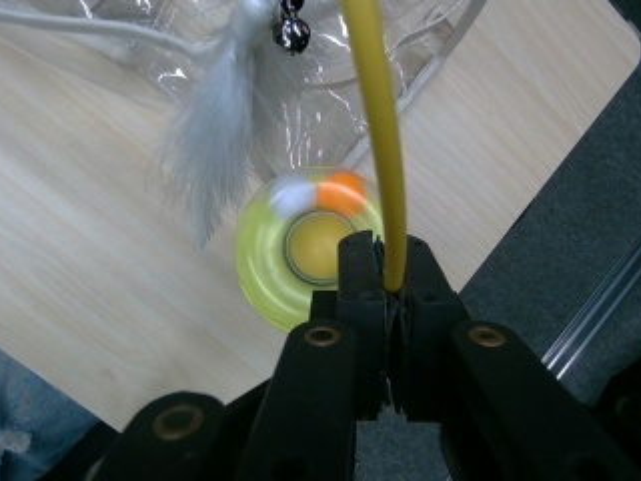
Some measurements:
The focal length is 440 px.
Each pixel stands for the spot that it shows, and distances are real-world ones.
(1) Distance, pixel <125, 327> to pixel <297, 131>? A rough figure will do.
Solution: approx. 22 cm
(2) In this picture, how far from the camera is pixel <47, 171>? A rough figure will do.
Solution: approx. 35 cm
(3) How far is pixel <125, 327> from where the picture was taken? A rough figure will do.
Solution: approx. 36 cm
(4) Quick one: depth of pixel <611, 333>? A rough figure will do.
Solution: approx. 115 cm
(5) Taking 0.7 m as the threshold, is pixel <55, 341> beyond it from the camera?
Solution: nope
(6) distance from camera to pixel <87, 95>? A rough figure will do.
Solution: approx. 35 cm
